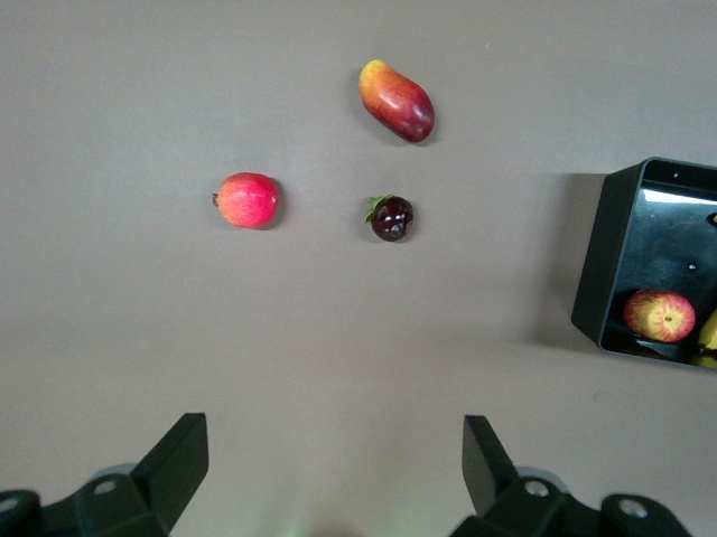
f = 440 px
Roughly where is the mango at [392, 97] relative to the camera, in centimeters? Use x right, y down, z forward for the axes and give x, y, z.

3.9, -22.3, 54.8

